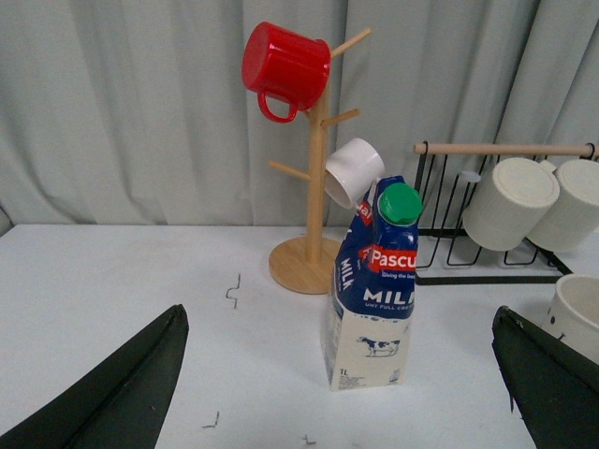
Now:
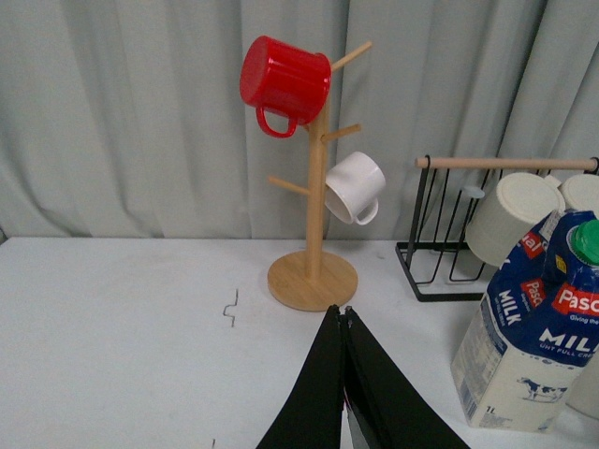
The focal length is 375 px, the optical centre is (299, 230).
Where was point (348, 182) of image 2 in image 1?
[348, 168]
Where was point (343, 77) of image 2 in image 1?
[343, 64]
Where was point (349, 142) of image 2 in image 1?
[349, 128]
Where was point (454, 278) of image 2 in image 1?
[451, 262]
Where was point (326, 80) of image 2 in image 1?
[325, 66]
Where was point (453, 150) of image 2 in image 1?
[451, 136]
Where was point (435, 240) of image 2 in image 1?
[433, 227]
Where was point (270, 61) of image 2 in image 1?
[271, 46]
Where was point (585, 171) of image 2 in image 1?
[580, 157]
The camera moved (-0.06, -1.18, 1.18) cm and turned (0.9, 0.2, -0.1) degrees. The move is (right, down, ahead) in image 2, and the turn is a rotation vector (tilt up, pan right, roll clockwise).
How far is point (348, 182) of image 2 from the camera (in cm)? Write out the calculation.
Same point in image 1: (348, 168)
Lens distortion: small
Corrected for the turn = (348, 168) rotated by (-0.9, -0.2, 0.1) degrees = (347, 174)
Parallax in y = 174 - 182 = -8 px, too small to triangulate
Depth by eye ≈ 45.5 cm
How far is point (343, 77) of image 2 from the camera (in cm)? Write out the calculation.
Same point in image 1: (343, 64)
Lens distortion: small
Corrected for the turn = (343, 64) rotated by (-0.9, -0.2, 0.1) degrees = (342, 71)
Parallax in y = 71 - 77 = -6 px, too small to triangulate
Depth by eye ≈ 45.6 cm
